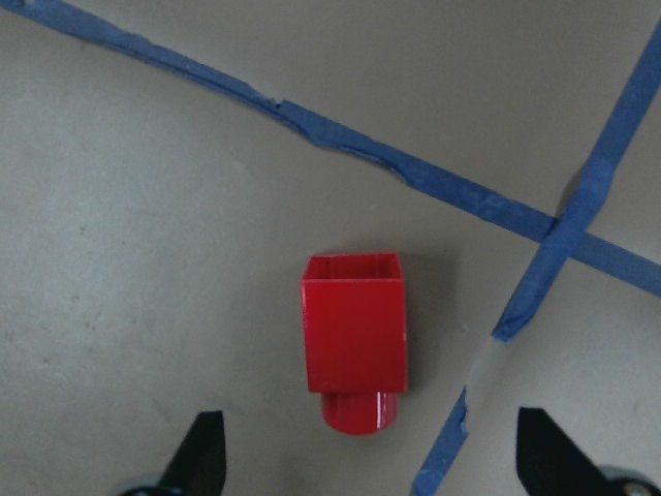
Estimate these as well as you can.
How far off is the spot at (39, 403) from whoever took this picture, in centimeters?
19.5 cm
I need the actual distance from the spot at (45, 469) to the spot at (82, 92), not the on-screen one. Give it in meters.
0.156 m
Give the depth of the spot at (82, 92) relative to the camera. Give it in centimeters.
16.6 cm
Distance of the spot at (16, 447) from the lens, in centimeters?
20.1 cm
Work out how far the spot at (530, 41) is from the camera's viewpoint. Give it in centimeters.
15.1 cm
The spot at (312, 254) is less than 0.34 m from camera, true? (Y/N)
Y
